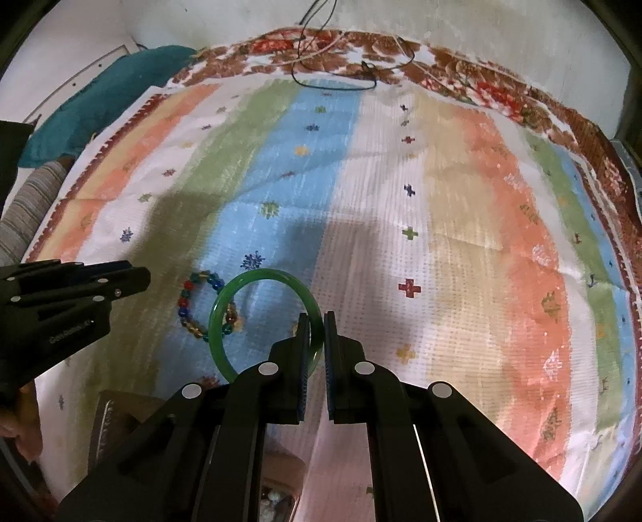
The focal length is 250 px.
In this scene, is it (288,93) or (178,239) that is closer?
(178,239)

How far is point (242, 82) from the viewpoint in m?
0.442

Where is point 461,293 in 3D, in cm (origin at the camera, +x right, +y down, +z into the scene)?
(12.6, 2.8, 19.5)

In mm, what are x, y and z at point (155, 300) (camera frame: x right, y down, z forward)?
(-159, 37, 198)

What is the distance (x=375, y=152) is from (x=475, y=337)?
246mm

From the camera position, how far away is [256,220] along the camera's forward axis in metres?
0.241

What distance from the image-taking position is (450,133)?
329mm

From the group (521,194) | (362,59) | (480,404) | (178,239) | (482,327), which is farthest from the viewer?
(362,59)

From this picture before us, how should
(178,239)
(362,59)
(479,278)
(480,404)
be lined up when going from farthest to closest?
(362,59)
(178,239)
(479,278)
(480,404)

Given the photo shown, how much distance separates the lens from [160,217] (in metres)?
0.249

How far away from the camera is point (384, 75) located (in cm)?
44.6

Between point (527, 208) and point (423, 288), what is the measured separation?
0.763ft

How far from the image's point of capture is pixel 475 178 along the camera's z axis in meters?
0.274

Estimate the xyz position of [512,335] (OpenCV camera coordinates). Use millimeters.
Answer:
(180, 69, 173)

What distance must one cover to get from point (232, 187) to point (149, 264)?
0.130 meters

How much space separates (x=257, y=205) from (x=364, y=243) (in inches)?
4.59

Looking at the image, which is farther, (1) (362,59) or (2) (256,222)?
(1) (362,59)

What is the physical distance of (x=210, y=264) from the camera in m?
0.218

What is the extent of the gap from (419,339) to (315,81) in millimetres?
521

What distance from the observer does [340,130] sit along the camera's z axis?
12.61 inches

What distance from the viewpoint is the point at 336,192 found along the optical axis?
0.828ft

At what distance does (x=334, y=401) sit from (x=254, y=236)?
19.0 cm

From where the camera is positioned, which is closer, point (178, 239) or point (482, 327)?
point (482, 327)
